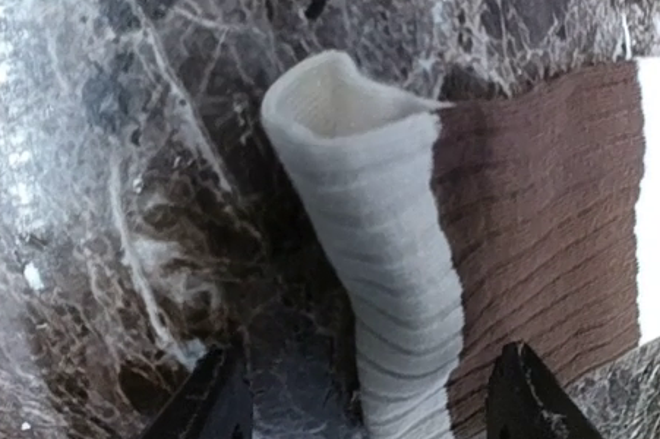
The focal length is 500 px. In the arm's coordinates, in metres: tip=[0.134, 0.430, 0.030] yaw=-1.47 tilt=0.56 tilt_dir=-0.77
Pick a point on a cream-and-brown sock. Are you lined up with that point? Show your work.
Cream-and-brown sock: pixel (570, 217)
Where the gripper would land: (344, 339)
Offset right in the picture ≈ 0.057 m
Offset up in the picture ≈ 0.016 m
Picture right, in the arm's axes = (cos(yaw), sin(yaw)) = (cos(-1.47), sin(-1.47)) = (0.101, -0.995)
Picture up, in the arm's axes = (-sin(yaw), cos(yaw)) = (0.995, 0.101)
Move = offset right * picture right + offset up * picture up = 0.057 * (0.101, -0.995) + 0.016 * (0.995, 0.101) = (0.022, -0.055) m
Goal = tip + move = (0.134, 0.430) + (0.022, -0.055) = (0.156, 0.375) m
Distance to move = sqrt(0.022^2 + (-0.055)^2) = 0.059 m
Lined up (within 0.02 m)? 0.059 >= 0.02, so no
